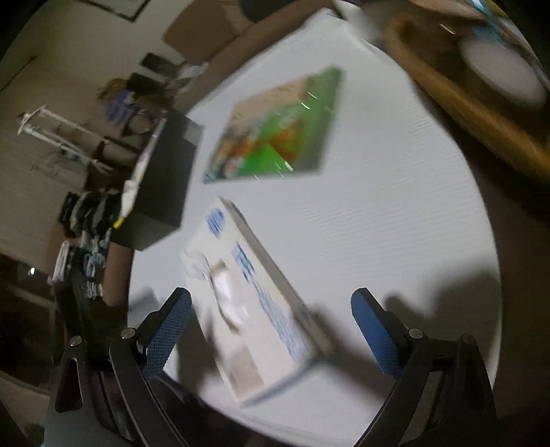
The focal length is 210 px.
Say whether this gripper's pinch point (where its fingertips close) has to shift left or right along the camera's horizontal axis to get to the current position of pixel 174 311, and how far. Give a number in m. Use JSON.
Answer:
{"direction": "left", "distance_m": 0.047}

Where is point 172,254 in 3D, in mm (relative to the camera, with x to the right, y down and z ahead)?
(-225, 62, 449)

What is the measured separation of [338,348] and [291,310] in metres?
0.06

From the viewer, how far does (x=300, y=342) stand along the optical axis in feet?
0.57

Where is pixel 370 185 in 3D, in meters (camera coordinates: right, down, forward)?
(0.105, -0.044, 0.200)

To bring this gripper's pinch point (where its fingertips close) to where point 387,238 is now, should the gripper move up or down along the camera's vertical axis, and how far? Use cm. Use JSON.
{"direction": "up", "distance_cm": 2.6}

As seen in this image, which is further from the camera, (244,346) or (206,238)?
(206,238)

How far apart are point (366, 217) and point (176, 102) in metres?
1.50

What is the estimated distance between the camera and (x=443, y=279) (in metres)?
0.13

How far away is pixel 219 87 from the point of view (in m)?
0.61

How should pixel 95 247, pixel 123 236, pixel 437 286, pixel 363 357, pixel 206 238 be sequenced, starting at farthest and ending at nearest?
pixel 95 247, pixel 123 236, pixel 206 238, pixel 363 357, pixel 437 286

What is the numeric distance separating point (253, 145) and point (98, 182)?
1.75 meters

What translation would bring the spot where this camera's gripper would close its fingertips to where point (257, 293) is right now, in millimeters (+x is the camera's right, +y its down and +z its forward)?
(-15, 36, 95)

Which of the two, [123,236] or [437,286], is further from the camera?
[123,236]

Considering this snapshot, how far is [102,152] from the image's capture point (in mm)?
1317

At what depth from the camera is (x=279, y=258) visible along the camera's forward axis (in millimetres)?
251

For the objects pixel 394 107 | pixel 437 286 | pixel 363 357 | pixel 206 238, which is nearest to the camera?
pixel 437 286

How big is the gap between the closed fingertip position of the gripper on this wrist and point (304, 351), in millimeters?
91

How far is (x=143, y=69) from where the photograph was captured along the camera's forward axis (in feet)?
4.42

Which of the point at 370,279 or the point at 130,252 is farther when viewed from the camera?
the point at 130,252

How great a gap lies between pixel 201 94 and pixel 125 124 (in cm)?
117.8

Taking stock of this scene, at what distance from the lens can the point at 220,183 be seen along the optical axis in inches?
15.64

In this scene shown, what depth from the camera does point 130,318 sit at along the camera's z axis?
55.7 cm

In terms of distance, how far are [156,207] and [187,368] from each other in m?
0.34

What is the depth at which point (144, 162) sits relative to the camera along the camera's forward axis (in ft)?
1.93

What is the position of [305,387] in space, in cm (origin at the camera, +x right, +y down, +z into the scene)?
(3.8, 16.8, 17.4)

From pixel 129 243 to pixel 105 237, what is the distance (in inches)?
29.06
